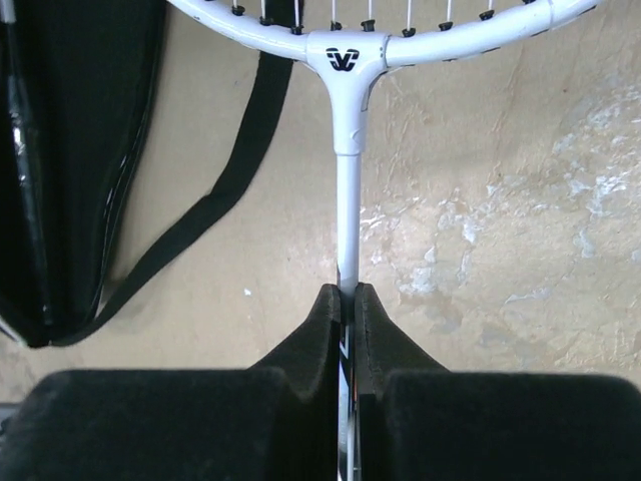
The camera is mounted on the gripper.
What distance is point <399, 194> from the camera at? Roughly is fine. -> Point <399, 194> has a depth from the camera of 23 centimetres.
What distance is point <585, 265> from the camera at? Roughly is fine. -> Point <585, 265> has a depth from the camera of 21 centimetres.
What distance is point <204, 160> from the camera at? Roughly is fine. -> Point <204, 160> has a depth from the camera of 28 centimetres.
